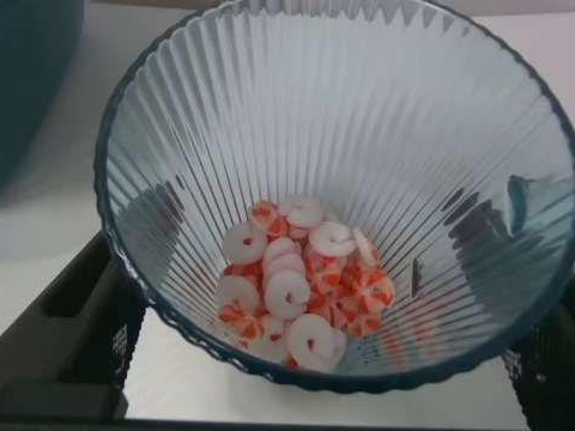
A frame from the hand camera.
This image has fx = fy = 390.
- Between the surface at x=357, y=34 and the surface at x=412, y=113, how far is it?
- 0.030 m
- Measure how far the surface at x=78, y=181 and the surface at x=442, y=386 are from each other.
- 0.188 m
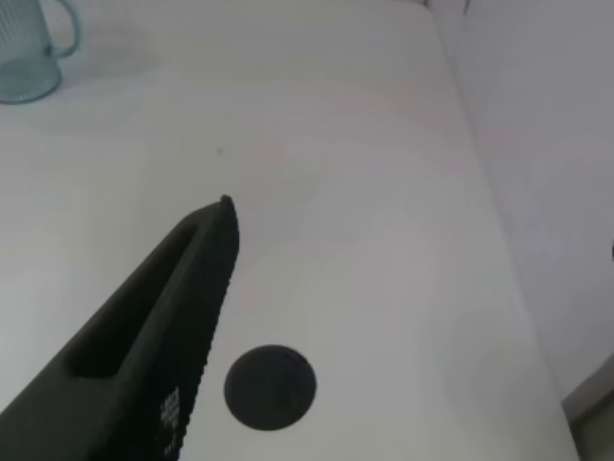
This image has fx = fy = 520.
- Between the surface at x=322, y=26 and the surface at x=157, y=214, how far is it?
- 0.333 m
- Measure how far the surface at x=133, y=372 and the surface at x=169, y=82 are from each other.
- 0.504 m
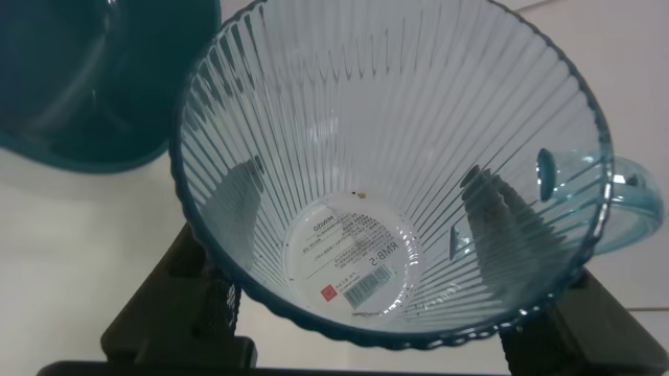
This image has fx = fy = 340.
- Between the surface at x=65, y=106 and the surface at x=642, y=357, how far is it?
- 0.298 m
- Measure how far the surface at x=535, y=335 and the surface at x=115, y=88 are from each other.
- 0.275 m
